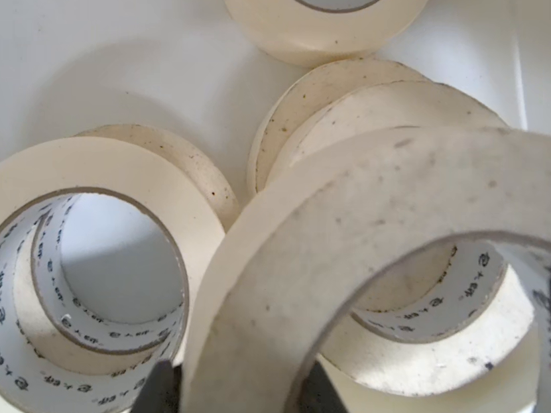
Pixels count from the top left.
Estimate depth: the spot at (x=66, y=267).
~234 mm.

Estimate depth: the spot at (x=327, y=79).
~216 mm.

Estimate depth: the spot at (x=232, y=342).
~81 mm.

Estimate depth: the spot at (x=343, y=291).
~83 mm.

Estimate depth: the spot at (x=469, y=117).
~190 mm.

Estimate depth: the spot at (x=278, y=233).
~80 mm.

